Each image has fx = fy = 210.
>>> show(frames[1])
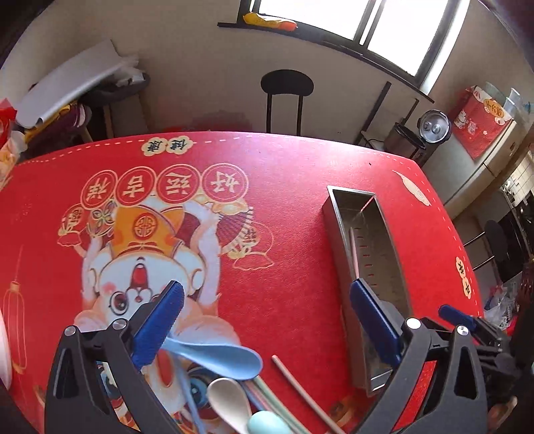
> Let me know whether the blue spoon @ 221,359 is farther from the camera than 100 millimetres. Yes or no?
yes
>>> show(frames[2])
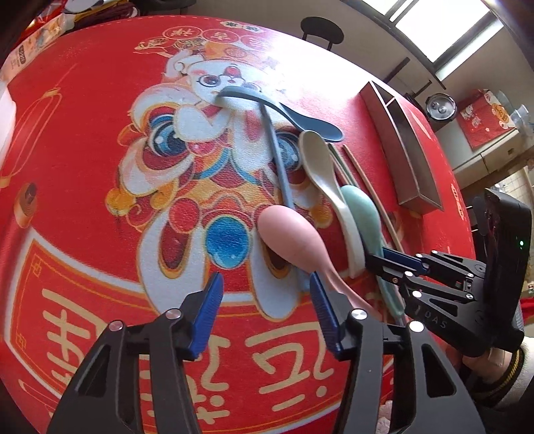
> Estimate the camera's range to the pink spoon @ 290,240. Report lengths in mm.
About 148 millimetres from the camera.
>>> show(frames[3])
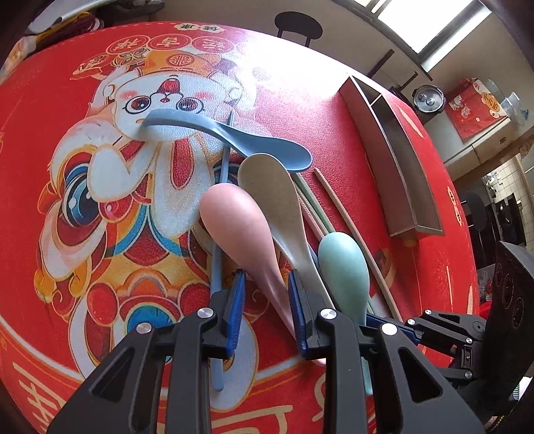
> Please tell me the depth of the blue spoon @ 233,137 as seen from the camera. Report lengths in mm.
153 millimetres, roughly.
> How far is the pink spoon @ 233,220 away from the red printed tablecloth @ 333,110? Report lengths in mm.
242 millimetres or so.
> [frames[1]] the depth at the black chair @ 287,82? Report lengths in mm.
It's 693 millimetres away.
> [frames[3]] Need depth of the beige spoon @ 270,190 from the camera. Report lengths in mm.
About 141 millimetres.
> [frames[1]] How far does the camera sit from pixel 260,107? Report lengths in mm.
Estimated at 1027 millimetres.
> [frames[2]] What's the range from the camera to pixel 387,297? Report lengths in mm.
174 millimetres or so.
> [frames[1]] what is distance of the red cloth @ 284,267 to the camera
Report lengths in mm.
Estimated at 253 millimetres.
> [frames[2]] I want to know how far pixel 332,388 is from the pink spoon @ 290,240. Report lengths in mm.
It comes to 146 millimetres.
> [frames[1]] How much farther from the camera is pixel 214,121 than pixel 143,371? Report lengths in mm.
Around 893 millimetres deeper.
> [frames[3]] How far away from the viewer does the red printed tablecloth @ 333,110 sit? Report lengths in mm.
It's 255 millimetres away.
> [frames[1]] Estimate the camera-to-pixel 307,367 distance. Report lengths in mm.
Depth: 188 millimetres.
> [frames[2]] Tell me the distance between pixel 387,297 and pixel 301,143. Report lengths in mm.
178 millimetres or so.
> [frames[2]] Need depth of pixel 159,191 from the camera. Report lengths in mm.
I'd say 143 millimetres.
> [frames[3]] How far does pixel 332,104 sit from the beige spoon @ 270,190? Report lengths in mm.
About 218 millimetres apart.
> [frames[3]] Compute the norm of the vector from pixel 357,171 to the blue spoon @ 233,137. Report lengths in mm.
roughly 149 millimetres
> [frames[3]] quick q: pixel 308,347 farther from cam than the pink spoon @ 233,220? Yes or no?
no
